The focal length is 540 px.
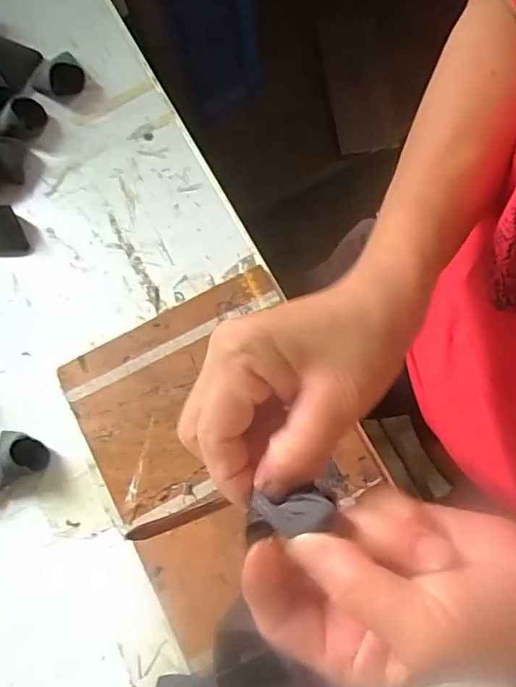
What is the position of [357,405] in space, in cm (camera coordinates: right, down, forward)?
(3.8, 2.4, 20.1)

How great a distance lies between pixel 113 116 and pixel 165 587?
0.385 meters

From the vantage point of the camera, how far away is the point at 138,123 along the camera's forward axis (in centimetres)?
48.4

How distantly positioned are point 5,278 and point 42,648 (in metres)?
0.283

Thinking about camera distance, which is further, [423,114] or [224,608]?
[224,608]

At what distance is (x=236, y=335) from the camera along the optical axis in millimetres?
202

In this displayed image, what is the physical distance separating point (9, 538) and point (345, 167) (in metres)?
0.926

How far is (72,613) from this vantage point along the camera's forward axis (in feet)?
1.287

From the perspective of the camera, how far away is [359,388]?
20.1cm

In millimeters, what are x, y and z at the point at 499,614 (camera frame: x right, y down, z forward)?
(78, 88, 164)

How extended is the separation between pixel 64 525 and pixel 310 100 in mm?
785

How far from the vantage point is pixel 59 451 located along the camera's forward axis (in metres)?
0.422

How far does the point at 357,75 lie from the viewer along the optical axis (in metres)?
0.898

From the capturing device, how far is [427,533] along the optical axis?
0.190 meters

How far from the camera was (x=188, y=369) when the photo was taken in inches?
16.23

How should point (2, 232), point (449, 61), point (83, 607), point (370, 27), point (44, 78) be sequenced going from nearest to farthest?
point (449, 61), point (83, 607), point (2, 232), point (44, 78), point (370, 27)

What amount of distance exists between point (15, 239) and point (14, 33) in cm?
19.0

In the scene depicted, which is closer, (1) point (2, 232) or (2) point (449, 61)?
(2) point (449, 61)

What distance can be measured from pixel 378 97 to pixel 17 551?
88.6 cm

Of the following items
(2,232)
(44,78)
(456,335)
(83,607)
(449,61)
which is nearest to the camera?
(449,61)

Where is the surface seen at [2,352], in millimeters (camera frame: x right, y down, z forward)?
(-198, 9, 447)

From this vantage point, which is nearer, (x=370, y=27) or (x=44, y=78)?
(x=44, y=78)

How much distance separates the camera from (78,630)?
1.277 ft
